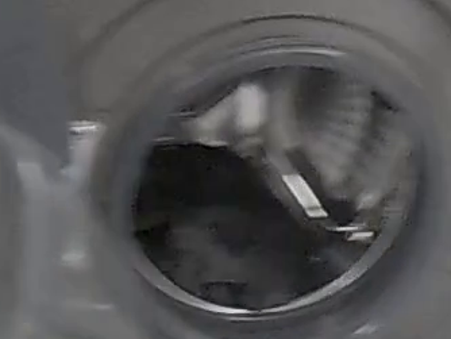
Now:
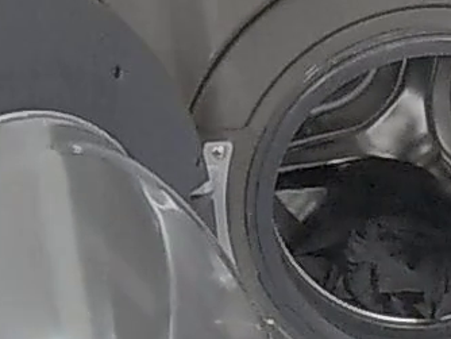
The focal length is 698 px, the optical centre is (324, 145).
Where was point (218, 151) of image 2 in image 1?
[86, 131]
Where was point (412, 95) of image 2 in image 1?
[252, 88]
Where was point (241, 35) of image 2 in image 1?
[127, 15]
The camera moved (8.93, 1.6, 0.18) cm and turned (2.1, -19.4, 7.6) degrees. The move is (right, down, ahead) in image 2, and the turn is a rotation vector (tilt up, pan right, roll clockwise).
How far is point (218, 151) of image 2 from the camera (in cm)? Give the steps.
Match in image 1: (86, 131)
Lens distortion: too large to triangulate
Depth ≈ 60.1 cm
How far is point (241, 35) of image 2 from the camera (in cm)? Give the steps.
Match in image 1: (127, 15)
Lens distortion: too large to triangulate
Depth ≈ 57.0 cm
